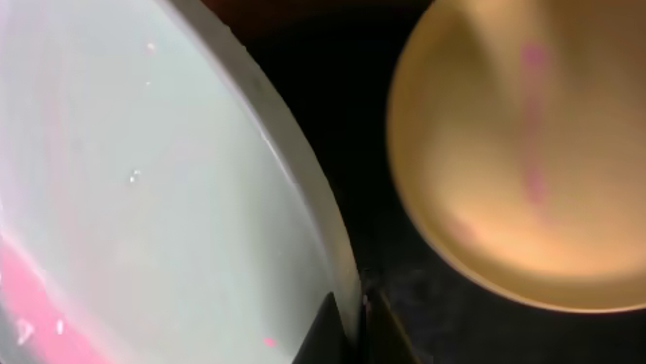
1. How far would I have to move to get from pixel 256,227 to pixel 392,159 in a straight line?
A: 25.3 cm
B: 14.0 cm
B
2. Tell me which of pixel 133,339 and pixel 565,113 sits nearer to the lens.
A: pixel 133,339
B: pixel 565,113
A
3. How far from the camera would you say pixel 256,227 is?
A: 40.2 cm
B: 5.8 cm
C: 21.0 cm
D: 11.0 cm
D
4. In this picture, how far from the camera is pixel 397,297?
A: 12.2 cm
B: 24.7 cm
B
